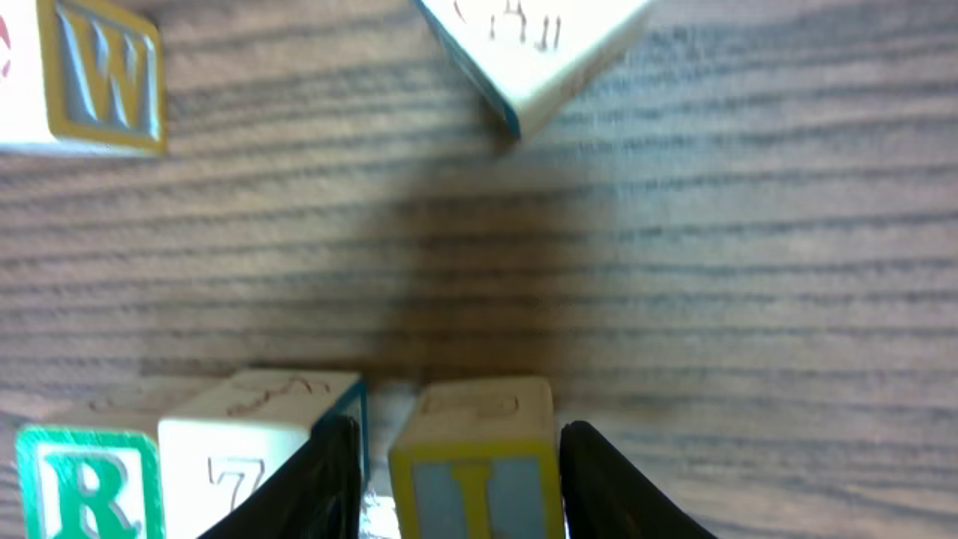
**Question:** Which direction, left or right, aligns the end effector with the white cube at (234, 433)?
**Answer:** left

